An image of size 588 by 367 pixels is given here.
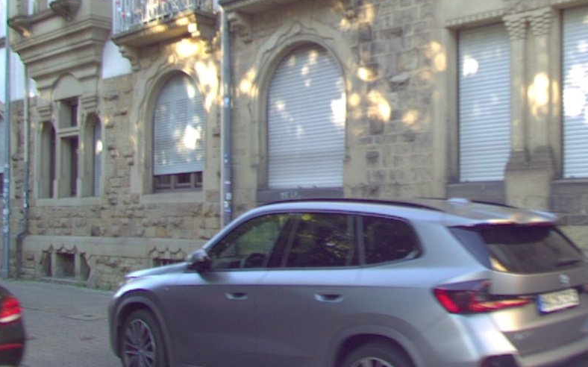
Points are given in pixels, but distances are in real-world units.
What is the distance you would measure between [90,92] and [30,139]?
274cm

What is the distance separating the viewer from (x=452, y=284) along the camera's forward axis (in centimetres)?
430

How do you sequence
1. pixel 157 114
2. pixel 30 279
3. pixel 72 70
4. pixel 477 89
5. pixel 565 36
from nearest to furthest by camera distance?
pixel 565 36 → pixel 477 89 → pixel 157 114 → pixel 72 70 → pixel 30 279

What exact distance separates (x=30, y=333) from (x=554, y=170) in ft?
37.4

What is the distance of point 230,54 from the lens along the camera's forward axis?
12008mm

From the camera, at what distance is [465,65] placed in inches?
358

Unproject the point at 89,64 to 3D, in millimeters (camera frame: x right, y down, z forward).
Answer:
(-3931, -2252, 14936)

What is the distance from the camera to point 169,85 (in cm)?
1356

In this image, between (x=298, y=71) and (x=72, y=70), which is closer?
(x=298, y=71)

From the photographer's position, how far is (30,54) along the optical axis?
16334mm

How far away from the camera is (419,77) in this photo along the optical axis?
930 cm

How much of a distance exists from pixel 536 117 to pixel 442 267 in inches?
175

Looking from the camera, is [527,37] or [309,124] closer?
[527,37]

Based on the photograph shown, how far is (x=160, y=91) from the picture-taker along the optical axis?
13717 mm

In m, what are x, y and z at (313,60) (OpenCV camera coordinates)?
(0.30, -1.76, 10.99)

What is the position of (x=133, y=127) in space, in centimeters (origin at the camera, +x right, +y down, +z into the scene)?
(-291, -99, 1405)

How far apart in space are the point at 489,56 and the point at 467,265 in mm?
5109

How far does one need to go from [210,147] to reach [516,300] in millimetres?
8608

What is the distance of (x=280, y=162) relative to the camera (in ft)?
37.6

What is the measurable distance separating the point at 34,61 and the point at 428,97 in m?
10.2

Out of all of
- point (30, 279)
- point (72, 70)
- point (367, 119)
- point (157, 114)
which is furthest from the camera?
point (30, 279)

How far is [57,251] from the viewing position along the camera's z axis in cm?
1586
